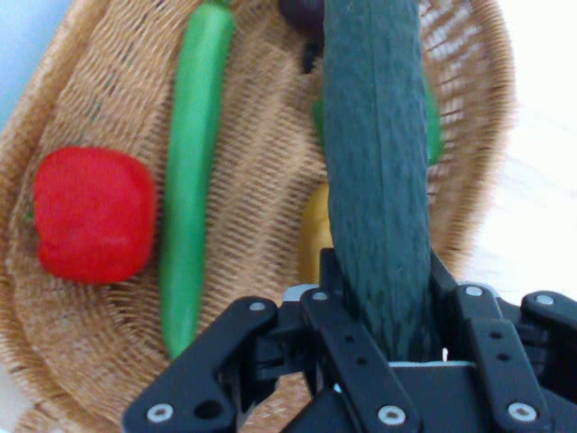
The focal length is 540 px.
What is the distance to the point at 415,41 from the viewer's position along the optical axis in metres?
0.17

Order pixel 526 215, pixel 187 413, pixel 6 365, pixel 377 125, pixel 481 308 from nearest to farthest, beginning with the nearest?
1. pixel 187 413
2. pixel 481 308
3. pixel 377 125
4. pixel 6 365
5. pixel 526 215

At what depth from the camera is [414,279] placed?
15.6 cm

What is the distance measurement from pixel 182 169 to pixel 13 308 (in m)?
0.12

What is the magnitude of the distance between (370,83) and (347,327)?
7.6cm

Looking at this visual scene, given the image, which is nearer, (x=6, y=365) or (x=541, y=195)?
(x=6, y=365)

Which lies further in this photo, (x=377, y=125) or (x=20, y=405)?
(x=20, y=405)

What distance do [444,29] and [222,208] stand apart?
19.4cm

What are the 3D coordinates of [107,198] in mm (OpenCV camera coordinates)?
(-96, -9, 289)

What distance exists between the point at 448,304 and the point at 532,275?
26.2 cm

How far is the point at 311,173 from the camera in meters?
0.37

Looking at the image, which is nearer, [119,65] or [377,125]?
[377,125]

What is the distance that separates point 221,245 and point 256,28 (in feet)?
0.49

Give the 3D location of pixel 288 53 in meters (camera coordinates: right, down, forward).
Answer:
(-0.001, -0.111, 0.373)

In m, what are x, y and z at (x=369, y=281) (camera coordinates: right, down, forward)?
(0.023, 0.019, 0.155)

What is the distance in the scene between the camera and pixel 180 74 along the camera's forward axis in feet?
1.12

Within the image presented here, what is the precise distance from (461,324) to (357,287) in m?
0.03

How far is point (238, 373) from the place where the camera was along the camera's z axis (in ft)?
0.42

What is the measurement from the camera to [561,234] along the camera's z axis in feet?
1.27

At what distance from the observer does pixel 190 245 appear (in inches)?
12.90

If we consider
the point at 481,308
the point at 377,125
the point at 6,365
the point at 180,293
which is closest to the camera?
the point at 481,308

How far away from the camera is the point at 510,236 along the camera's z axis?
0.39m

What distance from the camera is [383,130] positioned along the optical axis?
0.526 ft
